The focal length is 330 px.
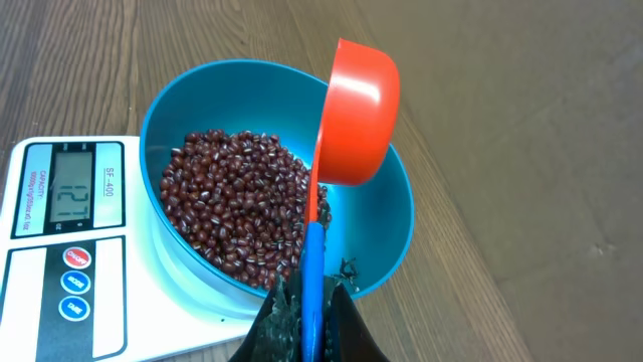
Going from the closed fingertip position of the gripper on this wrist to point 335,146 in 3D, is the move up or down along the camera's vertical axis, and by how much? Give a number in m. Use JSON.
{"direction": "up", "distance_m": 0.048}

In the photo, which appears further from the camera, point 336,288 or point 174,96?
point 174,96

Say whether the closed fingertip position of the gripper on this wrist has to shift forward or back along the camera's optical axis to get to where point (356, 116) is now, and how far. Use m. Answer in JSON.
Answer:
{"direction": "forward", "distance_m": 0.031}

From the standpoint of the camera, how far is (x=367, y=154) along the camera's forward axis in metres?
0.132

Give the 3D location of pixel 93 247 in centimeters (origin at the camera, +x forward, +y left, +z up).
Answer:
(19.3, 13.4, -4.1)

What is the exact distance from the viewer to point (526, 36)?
1.180 feet

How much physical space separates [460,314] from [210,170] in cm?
28.3

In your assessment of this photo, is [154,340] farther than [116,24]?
No

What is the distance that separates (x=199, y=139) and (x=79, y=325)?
124 mm

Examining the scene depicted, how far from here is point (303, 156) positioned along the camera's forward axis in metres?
0.274

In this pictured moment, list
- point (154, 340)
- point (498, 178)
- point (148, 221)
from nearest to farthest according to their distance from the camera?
point (154, 340) → point (148, 221) → point (498, 178)

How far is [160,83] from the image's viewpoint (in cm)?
30.9

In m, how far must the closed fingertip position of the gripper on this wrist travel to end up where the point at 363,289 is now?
0.082

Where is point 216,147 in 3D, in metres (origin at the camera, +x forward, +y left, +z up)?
(0.224, 0.070, 0.022)

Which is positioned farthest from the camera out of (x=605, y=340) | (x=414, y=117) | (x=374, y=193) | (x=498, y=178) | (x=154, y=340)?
(x=414, y=117)

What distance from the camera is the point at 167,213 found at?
0.607 feet

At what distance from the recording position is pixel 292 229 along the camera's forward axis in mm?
233

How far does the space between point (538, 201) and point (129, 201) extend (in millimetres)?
381

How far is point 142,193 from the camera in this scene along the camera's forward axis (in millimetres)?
221

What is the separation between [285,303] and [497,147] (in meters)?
0.383

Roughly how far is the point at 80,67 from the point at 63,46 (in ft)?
0.085

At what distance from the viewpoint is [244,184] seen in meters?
0.219

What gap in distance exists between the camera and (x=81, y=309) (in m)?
0.176

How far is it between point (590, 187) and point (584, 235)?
46 millimetres

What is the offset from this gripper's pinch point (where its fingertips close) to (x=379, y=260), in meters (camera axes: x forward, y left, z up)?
(0.104, -0.037, -0.015)

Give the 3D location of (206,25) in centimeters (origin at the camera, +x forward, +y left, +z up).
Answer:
(38.8, 13.4, 18.4)

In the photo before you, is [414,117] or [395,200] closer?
[395,200]
